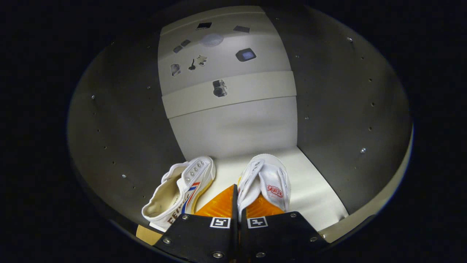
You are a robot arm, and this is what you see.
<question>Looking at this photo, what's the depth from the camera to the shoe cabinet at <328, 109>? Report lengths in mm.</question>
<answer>143 mm or so.</answer>
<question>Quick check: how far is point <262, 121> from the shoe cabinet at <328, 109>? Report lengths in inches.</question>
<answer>They're about 6.3 in apart.</answer>
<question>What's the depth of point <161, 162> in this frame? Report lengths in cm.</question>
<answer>It's roughly 23.7 cm from the lens.</answer>
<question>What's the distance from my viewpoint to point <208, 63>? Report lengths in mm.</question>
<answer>Maybe 233 mm.</answer>
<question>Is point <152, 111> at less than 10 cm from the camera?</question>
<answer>no</answer>
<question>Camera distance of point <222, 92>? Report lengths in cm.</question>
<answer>Roughly 25.6 cm from the viewpoint.</answer>
